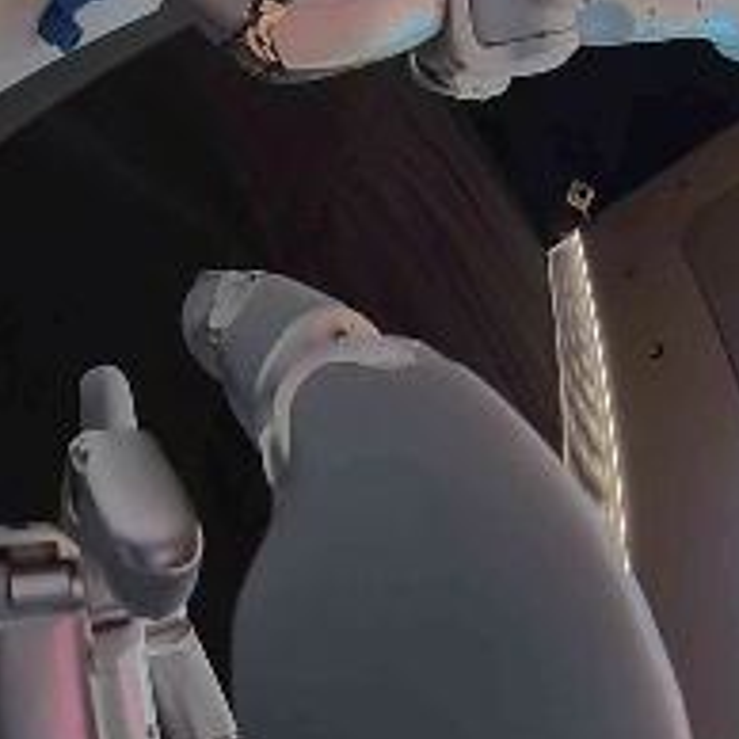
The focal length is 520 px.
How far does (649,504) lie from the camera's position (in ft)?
6.662

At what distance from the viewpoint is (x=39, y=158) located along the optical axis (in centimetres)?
33.7

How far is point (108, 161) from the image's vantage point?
40.7 centimetres

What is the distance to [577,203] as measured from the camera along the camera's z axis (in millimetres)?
3068

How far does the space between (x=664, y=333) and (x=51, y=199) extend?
8.763 ft

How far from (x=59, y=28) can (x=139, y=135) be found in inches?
8.74

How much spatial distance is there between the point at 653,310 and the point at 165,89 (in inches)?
102.73

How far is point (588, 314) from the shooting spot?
2734 mm

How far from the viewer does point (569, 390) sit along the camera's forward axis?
100.74 inches

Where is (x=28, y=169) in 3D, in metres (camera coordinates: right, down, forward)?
(-0.250, -0.134, 0.326)

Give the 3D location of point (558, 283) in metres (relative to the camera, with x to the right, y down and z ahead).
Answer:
(1.105, -0.415, 2.961)

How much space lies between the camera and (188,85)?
20.89 inches

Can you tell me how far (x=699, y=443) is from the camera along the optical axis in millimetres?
2016

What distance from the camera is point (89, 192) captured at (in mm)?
381

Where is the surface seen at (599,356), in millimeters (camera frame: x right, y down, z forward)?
(1187, -81, 2563)
